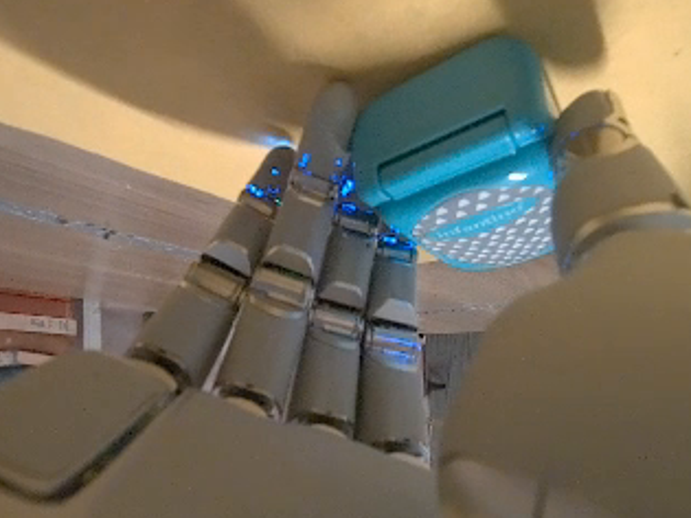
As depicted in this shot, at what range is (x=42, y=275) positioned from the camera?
381 millimetres

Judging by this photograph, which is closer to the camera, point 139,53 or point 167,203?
point 139,53

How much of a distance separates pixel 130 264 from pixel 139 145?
183mm

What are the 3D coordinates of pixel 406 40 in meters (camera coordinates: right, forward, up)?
(0.015, 0.127, 0.050)

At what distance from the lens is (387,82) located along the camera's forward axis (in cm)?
14.0

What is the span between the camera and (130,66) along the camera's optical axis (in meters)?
0.138

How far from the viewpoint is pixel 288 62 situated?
13.6 centimetres

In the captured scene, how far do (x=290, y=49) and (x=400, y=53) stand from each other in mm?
29

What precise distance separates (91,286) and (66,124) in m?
0.294

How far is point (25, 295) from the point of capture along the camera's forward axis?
17.92 inches

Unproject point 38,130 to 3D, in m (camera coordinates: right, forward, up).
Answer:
(-0.105, 0.167, 0.040)

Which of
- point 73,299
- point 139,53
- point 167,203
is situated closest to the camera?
point 139,53

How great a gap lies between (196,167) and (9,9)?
8.1cm

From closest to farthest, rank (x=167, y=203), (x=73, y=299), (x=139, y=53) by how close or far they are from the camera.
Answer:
(x=139, y=53), (x=167, y=203), (x=73, y=299)

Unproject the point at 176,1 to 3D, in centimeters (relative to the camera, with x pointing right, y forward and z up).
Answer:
(-3.9, 11.7, 5.5)

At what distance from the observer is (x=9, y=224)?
0.259 meters

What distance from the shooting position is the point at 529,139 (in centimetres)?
11.1

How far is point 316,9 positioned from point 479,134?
4.7cm

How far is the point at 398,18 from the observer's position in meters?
0.122

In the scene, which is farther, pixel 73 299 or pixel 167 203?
pixel 73 299

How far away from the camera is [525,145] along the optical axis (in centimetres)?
11.2

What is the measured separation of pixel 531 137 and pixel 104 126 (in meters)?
0.135
